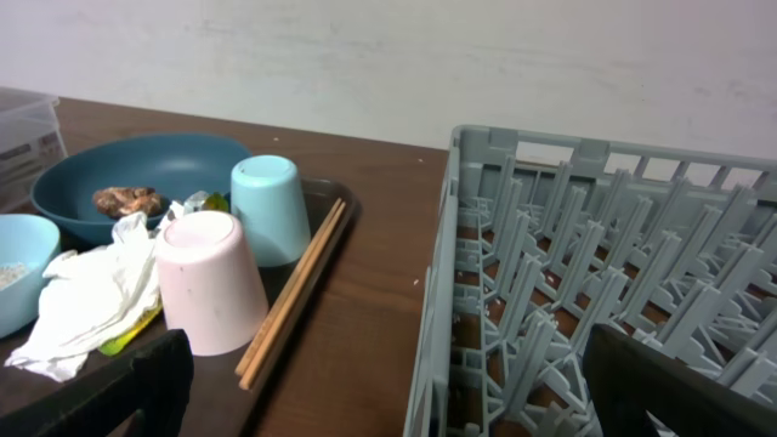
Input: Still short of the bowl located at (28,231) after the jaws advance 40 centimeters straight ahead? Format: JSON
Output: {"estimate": false}
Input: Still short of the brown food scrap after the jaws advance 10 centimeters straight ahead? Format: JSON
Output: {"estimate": true}
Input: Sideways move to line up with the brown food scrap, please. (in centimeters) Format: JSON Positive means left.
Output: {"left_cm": 27.1}
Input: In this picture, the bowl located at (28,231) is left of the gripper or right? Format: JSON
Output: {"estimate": "left"}
